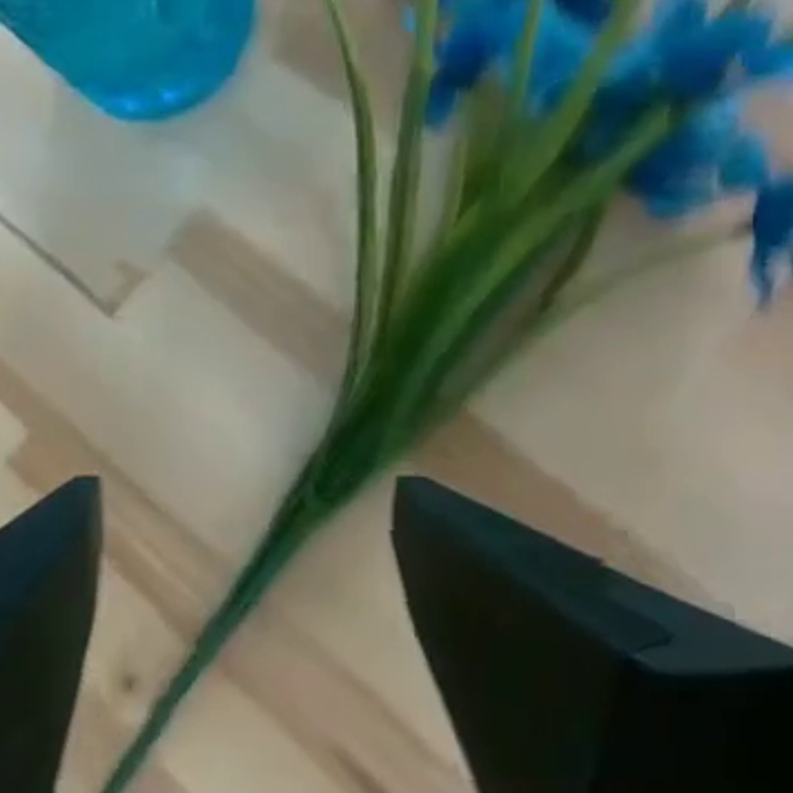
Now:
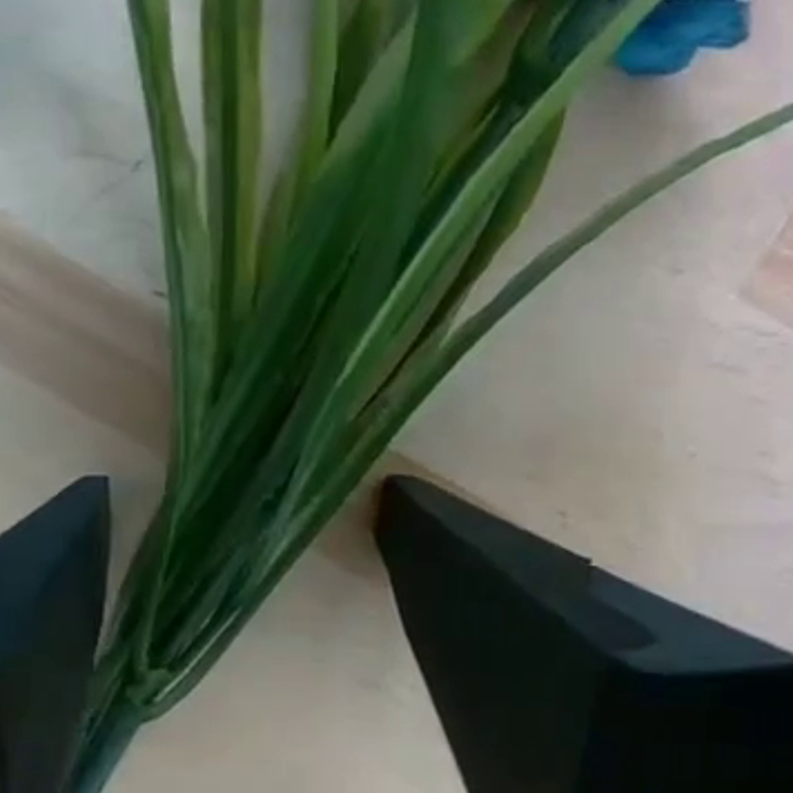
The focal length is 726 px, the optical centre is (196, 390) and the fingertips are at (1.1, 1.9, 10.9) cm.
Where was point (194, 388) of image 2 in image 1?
[359, 362]
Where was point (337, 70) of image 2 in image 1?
[462, 198]
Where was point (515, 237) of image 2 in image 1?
[568, 287]
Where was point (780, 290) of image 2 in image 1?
[743, 353]
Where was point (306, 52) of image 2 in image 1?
[446, 187]
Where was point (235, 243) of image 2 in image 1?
[394, 285]
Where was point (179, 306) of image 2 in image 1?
[358, 317]
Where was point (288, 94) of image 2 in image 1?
[442, 212]
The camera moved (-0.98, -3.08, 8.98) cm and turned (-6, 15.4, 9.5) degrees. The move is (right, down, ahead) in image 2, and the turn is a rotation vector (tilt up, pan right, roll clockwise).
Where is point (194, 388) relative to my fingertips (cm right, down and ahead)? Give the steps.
Same point in image 1: (359, 362)
Lens distortion: small
With the camera's turn undone = (359, 362) rotated by (6, -15.4, -9.5) degrees = (150, 276)
Shift in y = 276 − 388 = -112 px
Pixels from centre = 276 − 390 = -114 px
Depth = (focal length × move down − pixels from centre × move ahead) / shift = (726 × (-3.08) − (-114) × 8.98) / (-112) = (-2236.08 − (-1023.72)) / (-112) = -1212.36 / (-112) = 10.8 cm
Right of the camera = (x − centre x) × depth / focal length = (194 − 196) × 10.8 / 726 = 0.0 cm
Down from the camera = (y − centre y) × depth / focal length = (388 − 390) × 10.8 / 726 = 0.0 cm
From the fingertips = (right, down, depth) − fingertips = (0.0, 0.0, 10.8) − (1.1, 1.9, 10.9) = (-1.1, -1.9, -0.1) cm
Would the fingertips close on that exact spot? maybe
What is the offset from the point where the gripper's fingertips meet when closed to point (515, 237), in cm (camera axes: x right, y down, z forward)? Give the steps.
Same point in image 1: (568, 287)
Lens distortion: small
With the camera's turn undone = (568, 287) rotated by (6, -15.4, -9.5) degrees = (327, 180)
Shift in x = 327 − 515 = -188 px
Pixels from centre = 327 − 196 = 131 px
Depth = (focal length × move right − pixels from centre × move ahead) / shift = (726 × (-0.98) − 131 × 8.98) / (-188) = (-711.48 − 1176.38) / (-188) = -1887.86 / (-188) = 10.0 cm
Right of the camera = (x − centre x) × depth / focal length = (515 − 196) × 10.0 / 726 = 4.4 cm
Down from the camera = (y − centre y) × depth / focal length = (237 − 390) × 10.0 / 726 = -2.1 cm
From the fingertips = (right, down, depth) − fingertips = (4.4, -2.1, 10.0) − (1.1, 1.9, 10.9) = (3.3, -4.0, -0.9) cm
Would the fingertips close on that exact spot? no
